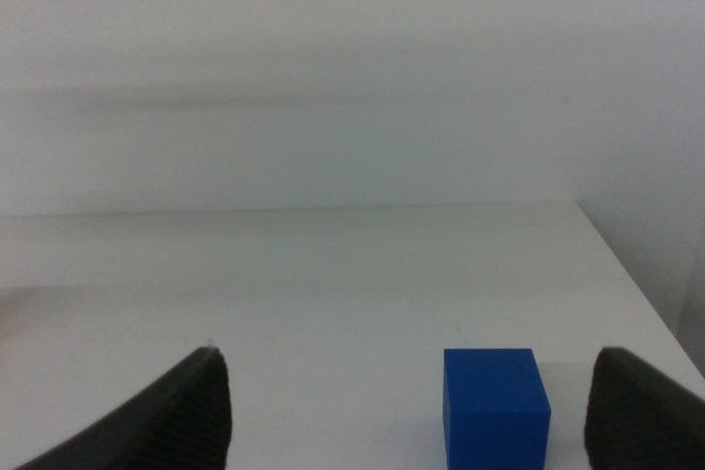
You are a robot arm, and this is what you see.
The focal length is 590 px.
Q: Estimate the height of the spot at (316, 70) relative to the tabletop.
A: It's 15.1 cm up.
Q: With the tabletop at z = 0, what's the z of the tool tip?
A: The tips are 18.0 cm up.
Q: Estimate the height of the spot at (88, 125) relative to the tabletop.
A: It's 10.1 cm up.
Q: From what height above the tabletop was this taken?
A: The camera is at 26.2 cm.
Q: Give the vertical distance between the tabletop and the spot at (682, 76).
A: It's 13.3 cm up.
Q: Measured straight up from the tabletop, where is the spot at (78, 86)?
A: It's 14.1 cm up.
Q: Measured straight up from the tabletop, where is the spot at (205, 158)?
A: Its height is 6.3 cm.
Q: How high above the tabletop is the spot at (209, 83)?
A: It's 14.1 cm up.
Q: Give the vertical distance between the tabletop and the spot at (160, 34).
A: It's 18.9 cm up.
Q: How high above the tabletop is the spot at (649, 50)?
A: It's 15.9 cm up.
